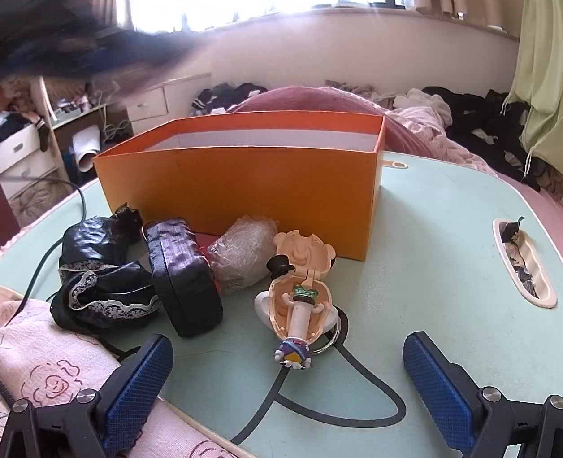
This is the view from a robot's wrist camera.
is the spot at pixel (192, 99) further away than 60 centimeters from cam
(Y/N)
Y
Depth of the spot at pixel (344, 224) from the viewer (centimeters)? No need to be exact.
The camera is separated from the spot at pixel (344, 224) by 15 centimeters.
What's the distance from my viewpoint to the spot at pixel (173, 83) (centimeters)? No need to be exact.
In this image, the depth of the spot at pixel (173, 83) is roughly 132 centimeters.
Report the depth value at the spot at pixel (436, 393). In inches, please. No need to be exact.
In camera coordinates, the spot at pixel (436, 393) has a depth of 3 inches.
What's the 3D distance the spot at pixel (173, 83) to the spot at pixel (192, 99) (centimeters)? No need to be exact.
As the crow flies, the spot at pixel (173, 83) to the spot at pixel (192, 99) is 18 centimeters.
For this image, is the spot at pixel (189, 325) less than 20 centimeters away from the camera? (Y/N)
Y
